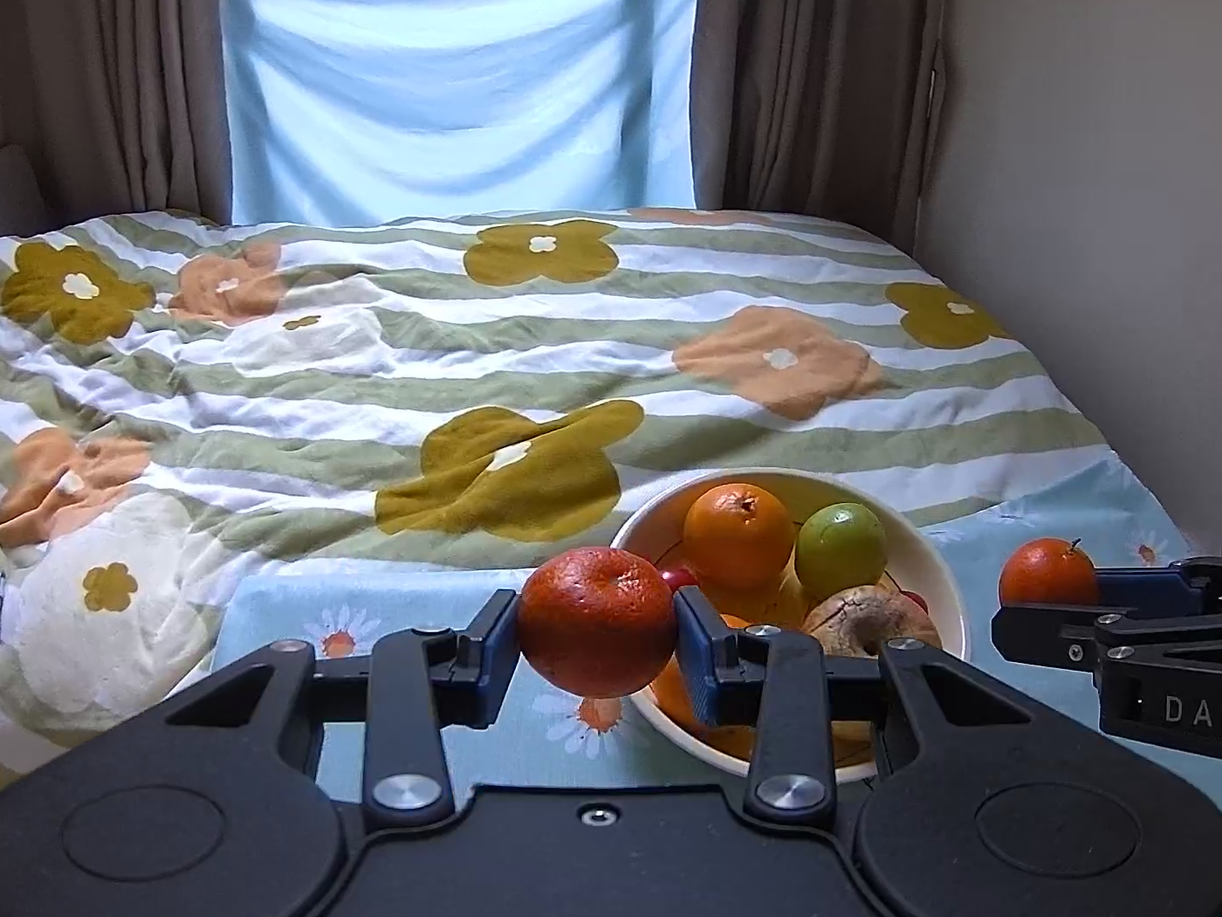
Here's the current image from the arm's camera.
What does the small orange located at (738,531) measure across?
61 millimeters.
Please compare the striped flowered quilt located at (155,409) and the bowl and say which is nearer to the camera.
The bowl.
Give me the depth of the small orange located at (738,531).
331 millimeters.
